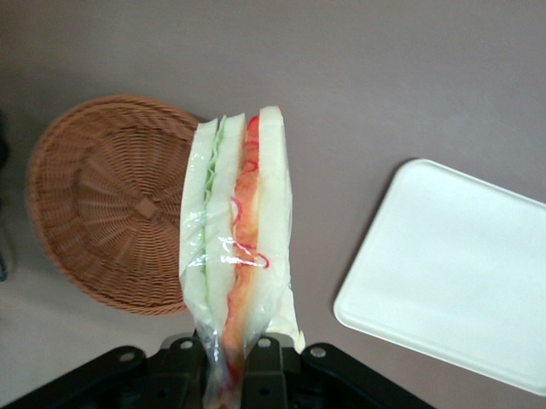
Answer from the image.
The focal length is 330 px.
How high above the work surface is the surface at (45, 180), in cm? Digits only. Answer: 4.6
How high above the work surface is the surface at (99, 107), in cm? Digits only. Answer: 5.7
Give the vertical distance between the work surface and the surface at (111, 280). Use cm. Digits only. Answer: 3.1
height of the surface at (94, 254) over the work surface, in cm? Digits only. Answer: 2.0
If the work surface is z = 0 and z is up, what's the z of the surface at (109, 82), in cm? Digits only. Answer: 0.0
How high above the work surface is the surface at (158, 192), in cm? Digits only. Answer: 1.6
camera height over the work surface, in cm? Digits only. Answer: 44.2
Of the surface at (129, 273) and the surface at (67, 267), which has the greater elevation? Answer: surface at (67, 267)
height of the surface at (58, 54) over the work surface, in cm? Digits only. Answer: 0.0
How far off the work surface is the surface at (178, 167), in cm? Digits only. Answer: 1.7
